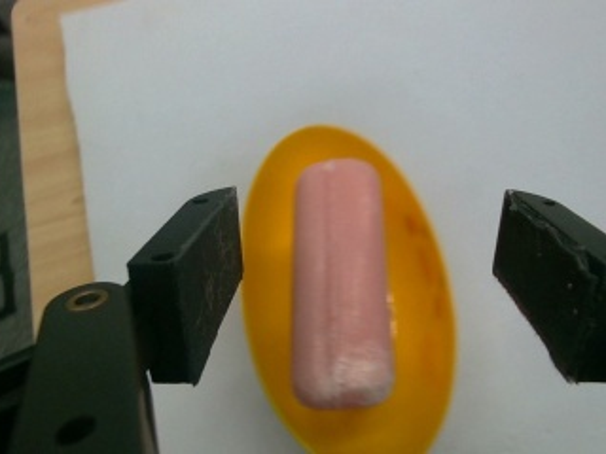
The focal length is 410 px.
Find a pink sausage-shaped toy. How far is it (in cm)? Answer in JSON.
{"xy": [343, 367], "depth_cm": 10.7}
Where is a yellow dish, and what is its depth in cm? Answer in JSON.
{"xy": [389, 428], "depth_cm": 13.3}
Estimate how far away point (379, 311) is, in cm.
11.4
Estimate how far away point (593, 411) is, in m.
0.17
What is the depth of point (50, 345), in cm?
6.1
